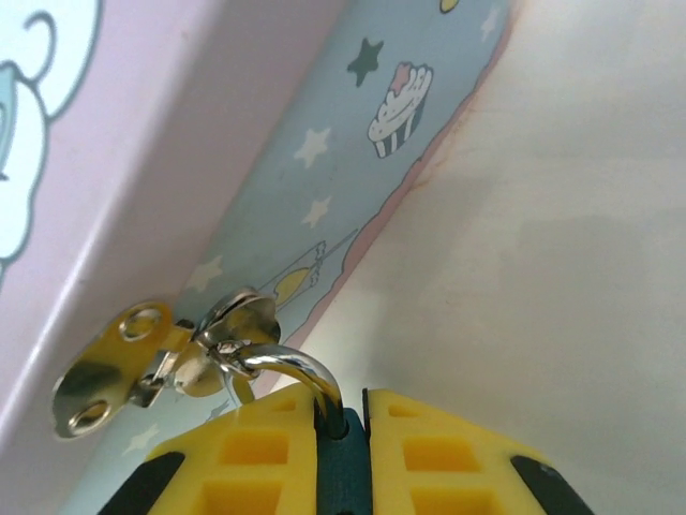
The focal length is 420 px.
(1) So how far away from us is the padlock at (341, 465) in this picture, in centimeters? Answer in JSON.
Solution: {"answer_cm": 6.9}
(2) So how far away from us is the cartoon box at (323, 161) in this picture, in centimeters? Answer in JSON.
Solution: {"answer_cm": 6.7}
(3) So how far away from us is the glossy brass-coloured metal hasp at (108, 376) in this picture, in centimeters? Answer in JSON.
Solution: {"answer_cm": 5.9}
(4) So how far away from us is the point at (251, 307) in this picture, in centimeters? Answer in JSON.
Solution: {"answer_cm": 7.4}
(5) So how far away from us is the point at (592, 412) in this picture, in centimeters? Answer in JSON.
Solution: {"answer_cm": 8.4}
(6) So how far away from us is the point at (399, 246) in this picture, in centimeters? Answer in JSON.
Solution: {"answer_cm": 10.3}
